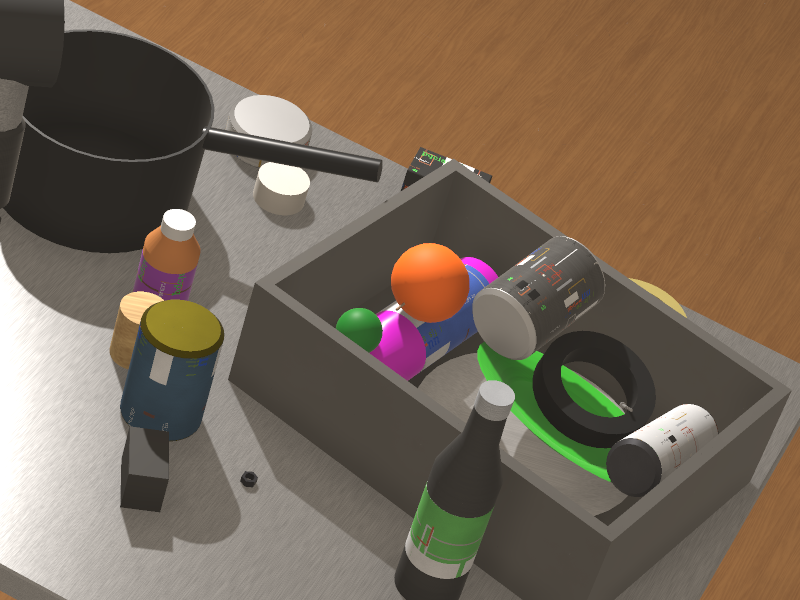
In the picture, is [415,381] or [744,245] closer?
[415,381]

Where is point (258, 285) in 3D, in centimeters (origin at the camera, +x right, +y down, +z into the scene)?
(-12.5, -1.3, 248.7)

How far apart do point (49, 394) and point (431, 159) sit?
0.511m

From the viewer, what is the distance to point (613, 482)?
2460mm

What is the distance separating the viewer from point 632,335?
2631mm

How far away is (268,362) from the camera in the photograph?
252.0 cm

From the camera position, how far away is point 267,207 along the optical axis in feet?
9.047

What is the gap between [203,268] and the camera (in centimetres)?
267.2

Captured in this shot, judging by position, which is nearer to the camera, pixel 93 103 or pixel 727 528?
pixel 727 528

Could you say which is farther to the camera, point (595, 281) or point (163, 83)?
point (163, 83)

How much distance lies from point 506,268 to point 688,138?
1840mm

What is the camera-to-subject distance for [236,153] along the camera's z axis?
2.643 m

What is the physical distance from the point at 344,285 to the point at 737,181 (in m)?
1.906

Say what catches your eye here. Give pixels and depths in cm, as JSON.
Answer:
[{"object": "can", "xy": [659, 449], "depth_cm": 244.5}]

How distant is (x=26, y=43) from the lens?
82.73 inches

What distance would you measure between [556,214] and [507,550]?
1859 mm

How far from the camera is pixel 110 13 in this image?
14.303 feet

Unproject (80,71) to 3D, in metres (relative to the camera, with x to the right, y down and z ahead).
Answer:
(-0.312, -0.223, 2.745)
